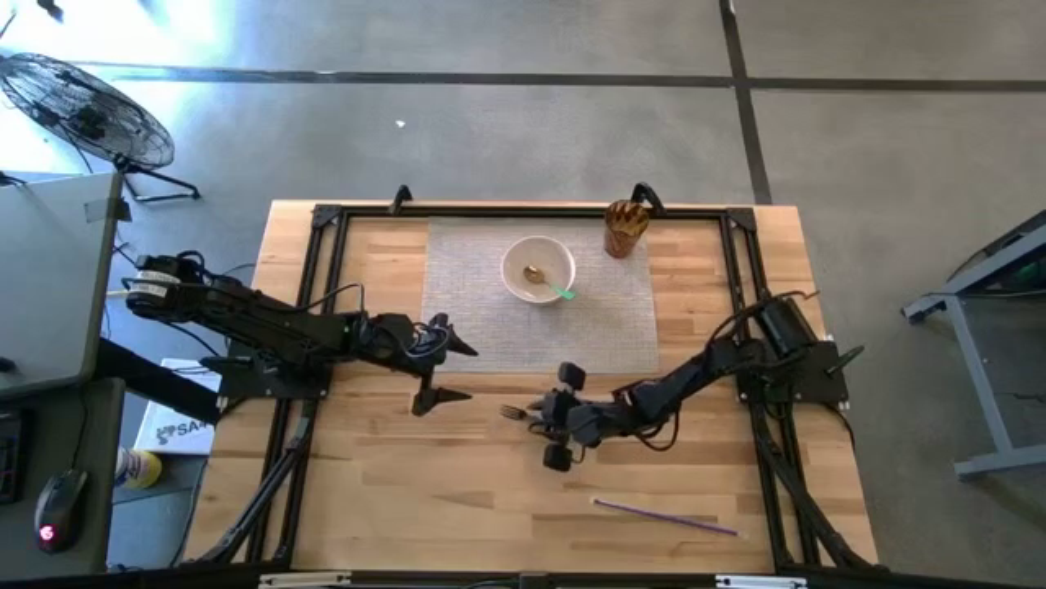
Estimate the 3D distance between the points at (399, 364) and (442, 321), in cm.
10.9
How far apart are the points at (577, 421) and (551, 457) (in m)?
0.110
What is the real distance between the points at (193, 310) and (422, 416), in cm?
38.1
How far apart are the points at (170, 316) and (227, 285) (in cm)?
8.0
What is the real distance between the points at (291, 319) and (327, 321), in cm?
5.9
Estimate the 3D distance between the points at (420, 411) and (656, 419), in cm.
38.3
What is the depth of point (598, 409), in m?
0.800
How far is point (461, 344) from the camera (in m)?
0.957
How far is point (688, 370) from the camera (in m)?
0.757
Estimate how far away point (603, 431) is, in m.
0.790
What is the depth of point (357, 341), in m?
0.833
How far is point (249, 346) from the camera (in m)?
0.860
